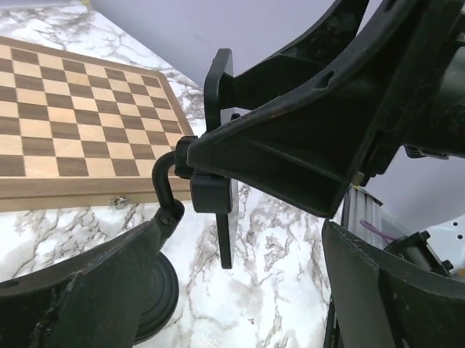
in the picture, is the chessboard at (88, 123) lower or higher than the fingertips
Higher
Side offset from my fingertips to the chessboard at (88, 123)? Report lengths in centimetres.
Left 21.6 centimetres
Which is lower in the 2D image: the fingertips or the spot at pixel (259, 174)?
The fingertips
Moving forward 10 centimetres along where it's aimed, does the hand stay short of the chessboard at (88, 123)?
Yes
